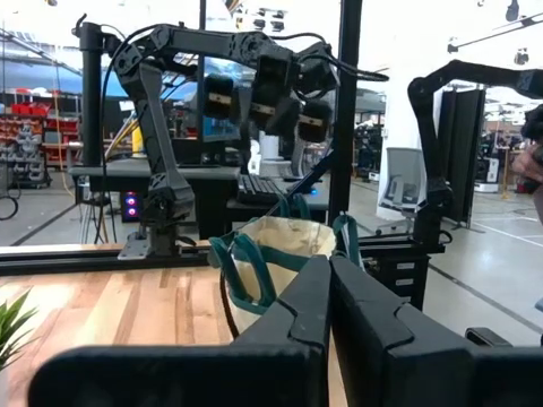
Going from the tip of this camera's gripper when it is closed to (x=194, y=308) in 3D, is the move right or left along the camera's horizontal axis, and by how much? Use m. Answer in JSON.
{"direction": "left", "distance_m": 0.145}

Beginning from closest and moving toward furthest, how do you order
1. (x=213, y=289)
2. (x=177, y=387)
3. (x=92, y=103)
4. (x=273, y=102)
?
1. (x=177, y=387)
2. (x=273, y=102)
3. (x=213, y=289)
4. (x=92, y=103)

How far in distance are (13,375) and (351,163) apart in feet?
2.126

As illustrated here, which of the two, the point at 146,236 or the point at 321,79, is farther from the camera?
the point at 146,236

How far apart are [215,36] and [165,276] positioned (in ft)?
1.488

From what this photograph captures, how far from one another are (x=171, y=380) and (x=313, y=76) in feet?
1.914

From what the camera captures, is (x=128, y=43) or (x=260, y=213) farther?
(x=260, y=213)

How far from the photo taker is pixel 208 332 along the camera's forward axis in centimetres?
53.9

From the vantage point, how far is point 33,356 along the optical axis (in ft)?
1.558

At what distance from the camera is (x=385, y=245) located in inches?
35.18

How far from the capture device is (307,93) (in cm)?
58.1

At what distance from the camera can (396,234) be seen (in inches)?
38.05

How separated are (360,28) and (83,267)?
73.6 centimetres

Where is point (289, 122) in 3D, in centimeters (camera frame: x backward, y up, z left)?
(-52.8, 11.6, -2.6)

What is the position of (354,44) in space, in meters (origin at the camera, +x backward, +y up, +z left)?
(-0.727, 0.319, -0.168)

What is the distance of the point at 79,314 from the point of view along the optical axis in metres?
0.586

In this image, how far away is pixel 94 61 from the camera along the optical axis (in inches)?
41.96

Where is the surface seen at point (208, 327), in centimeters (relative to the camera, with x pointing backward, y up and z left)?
(-55.7, -18.7, 9.4)

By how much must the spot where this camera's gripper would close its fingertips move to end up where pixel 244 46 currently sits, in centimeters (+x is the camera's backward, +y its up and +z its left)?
(-47.9, 26.9, 5.9)

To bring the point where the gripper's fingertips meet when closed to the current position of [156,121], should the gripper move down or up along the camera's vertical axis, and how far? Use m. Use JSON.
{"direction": "up", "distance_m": 0.171}

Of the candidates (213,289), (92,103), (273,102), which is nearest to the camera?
(273,102)

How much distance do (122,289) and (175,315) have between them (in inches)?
5.86

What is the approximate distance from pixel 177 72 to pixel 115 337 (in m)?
0.479

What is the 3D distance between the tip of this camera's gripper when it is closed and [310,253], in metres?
0.472

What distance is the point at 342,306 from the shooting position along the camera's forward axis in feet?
0.282

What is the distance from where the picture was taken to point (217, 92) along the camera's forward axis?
52.9 centimetres

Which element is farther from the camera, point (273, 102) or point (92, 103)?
point (92, 103)
